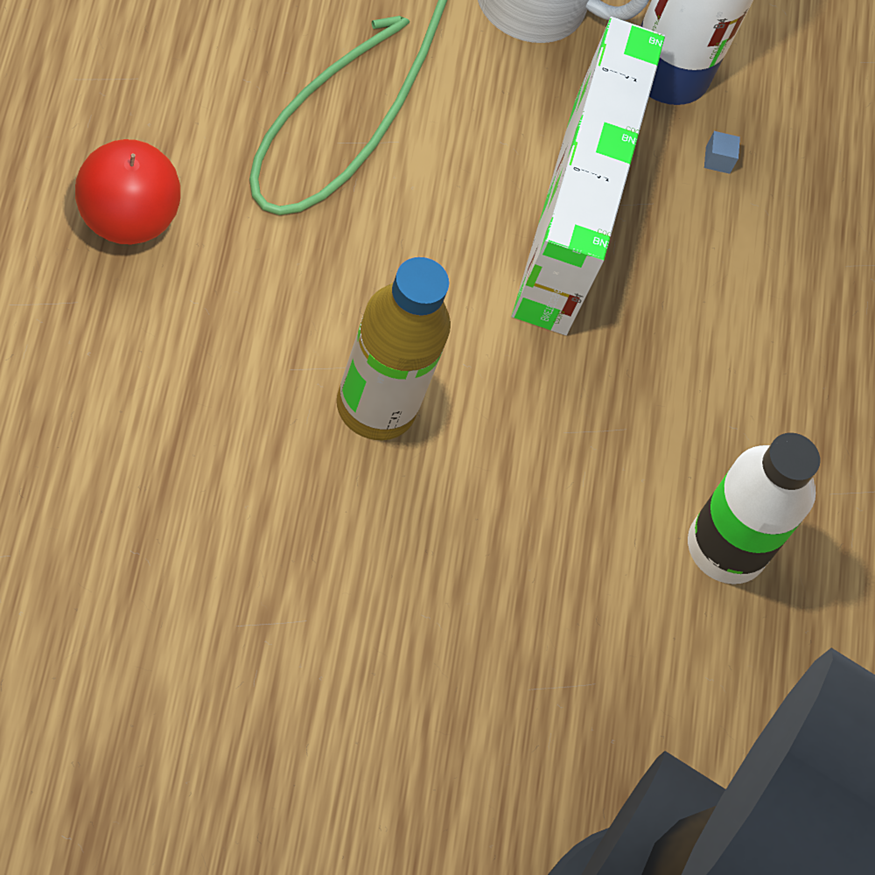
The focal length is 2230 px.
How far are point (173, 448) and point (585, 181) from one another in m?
0.30

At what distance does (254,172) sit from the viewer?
1.42m

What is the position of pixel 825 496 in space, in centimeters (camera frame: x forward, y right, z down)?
(139.8, 24.3, 3.7)

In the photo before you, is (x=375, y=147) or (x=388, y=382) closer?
(x=388, y=382)

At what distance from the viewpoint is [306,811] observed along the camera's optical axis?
123.7cm

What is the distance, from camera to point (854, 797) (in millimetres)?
696

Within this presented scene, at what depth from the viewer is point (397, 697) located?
1.28 metres

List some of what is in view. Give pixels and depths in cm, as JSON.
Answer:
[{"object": "bottle", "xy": [395, 352], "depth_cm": 126.2}]

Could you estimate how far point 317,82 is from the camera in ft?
4.79

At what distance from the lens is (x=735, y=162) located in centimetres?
148.7

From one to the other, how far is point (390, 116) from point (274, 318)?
0.17 meters

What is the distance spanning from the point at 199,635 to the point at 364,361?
183 millimetres

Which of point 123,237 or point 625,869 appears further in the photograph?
point 123,237

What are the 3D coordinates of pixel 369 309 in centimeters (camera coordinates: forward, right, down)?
(126.8, -3.9, -7.3)

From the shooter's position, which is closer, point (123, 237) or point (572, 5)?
point (123, 237)

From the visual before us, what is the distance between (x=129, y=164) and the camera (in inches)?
52.62

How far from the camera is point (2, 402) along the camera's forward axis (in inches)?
51.75

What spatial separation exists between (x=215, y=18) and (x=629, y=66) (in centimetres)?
27.9
